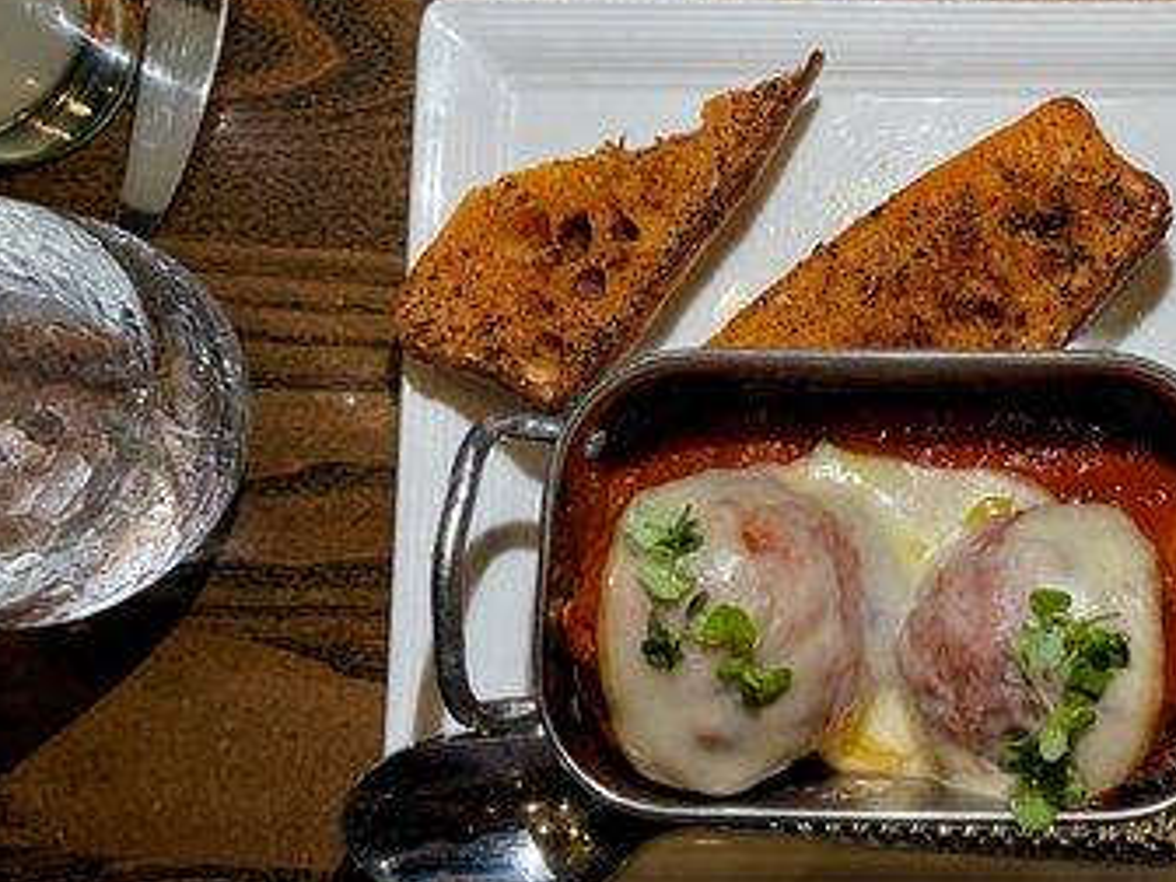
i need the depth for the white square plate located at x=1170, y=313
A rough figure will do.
0.73 metres
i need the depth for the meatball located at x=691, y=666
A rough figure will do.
0.64 metres
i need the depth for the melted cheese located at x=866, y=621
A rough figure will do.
0.67 metres
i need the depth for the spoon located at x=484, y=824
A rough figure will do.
0.69 metres
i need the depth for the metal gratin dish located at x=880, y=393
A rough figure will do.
0.69 metres
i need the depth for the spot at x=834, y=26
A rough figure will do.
0.74 metres
